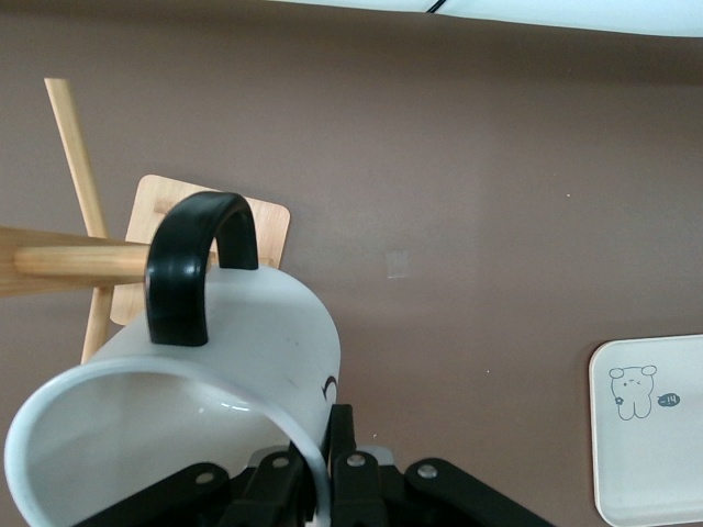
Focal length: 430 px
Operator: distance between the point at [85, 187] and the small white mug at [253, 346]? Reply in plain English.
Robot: distance from the point at [85, 187] to the small white mug at [253, 346] is roughly 0.157 m
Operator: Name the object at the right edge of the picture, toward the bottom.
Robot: a white tray with a cartoon drawing
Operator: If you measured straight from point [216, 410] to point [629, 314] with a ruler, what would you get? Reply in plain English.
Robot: The 3D distance between point [216, 410] and point [629, 314] comes to 0.489 m.
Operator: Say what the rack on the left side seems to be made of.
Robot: light-coloured wood
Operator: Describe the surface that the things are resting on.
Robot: a plain brownish-grey tabletop
